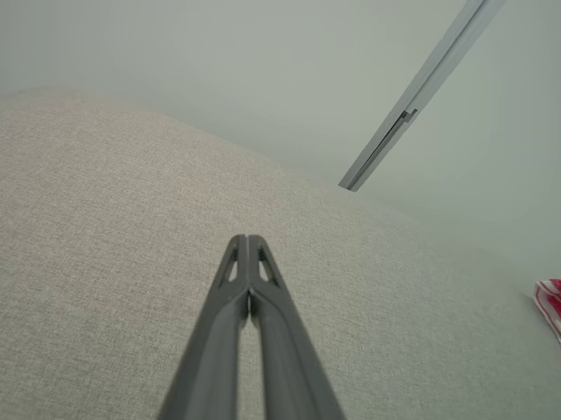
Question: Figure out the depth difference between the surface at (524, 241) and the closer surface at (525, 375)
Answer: 65.6 cm

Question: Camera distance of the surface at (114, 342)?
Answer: 16.6 cm

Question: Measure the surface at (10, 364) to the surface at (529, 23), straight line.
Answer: 97.1 cm

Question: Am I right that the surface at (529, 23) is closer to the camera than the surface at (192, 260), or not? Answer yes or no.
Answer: no

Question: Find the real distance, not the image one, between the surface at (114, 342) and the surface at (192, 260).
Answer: 8.7 cm

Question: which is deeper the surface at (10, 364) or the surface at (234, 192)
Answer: the surface at (234, 192)

